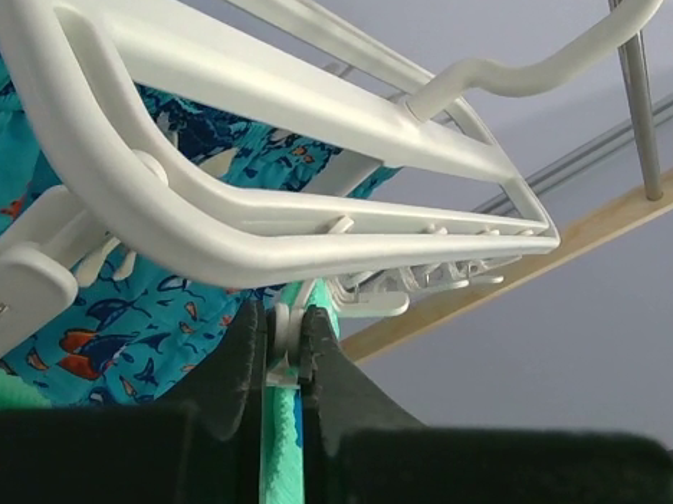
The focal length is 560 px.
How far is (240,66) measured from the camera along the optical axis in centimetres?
13.9

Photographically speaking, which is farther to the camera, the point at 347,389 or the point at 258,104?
the point at 258,104

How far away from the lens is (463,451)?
38 mm

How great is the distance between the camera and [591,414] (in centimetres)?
88.0

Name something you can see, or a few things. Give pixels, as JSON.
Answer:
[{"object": "hanger clip", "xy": [289, 345]}]

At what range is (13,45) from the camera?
0.273 feet

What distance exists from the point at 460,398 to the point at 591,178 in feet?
1.426

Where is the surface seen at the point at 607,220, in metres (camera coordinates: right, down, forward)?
(0.197, -0.023, 0.422)

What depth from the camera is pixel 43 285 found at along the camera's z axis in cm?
9.8

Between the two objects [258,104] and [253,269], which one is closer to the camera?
[253,269]

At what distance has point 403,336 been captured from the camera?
0.475 metres

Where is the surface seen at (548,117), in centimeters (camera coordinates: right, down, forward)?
(31.7, -20.3, 86.3)

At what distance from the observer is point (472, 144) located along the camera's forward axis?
0.294 m

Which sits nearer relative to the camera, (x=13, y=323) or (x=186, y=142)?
(x=13, y=323)

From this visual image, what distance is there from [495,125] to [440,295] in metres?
0.451

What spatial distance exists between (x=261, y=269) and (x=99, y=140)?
0.035m

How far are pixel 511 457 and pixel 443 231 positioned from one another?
0.169 metres

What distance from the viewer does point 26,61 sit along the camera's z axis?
3.25 inches
